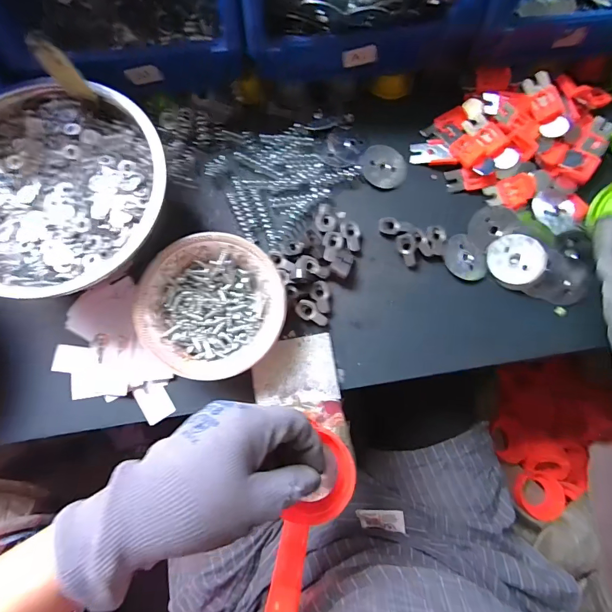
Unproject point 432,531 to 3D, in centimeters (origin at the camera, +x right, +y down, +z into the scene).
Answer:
(14.7, 26.0, 44.0)

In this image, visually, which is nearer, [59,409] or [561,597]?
[59,409]

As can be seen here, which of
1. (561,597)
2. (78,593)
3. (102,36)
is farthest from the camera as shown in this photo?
(561,597)

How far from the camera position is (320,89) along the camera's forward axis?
1.283ft

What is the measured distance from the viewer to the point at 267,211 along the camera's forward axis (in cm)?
37.4

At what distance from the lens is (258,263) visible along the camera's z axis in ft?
1.081

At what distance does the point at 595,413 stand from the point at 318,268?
54.5cm

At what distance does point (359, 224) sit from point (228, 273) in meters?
0.136

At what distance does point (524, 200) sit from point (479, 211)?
0.140ft

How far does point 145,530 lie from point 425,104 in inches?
16.91

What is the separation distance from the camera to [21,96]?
33.0 centimetres

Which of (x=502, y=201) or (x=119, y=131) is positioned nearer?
(x=119, y=131)

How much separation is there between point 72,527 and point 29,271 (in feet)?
0.693

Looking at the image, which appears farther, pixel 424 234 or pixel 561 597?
pixel 561 597

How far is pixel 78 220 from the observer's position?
0.306 meters

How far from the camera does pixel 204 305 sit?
34.0cm

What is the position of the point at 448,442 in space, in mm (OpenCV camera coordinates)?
(166, 158, 441)

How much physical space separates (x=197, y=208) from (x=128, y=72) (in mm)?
131

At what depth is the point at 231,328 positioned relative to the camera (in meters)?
0.340

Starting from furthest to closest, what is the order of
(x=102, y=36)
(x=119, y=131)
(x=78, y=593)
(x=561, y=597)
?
1. (x=561, y=597)
2. (x=102, y=36)
3. (x=119, y=131)
4. (x=78, y=593)

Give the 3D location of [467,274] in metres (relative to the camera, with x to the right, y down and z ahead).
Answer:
(0.157, -0.031, 0.369)

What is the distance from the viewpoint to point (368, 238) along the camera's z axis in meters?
0.372

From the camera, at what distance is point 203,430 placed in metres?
0.215
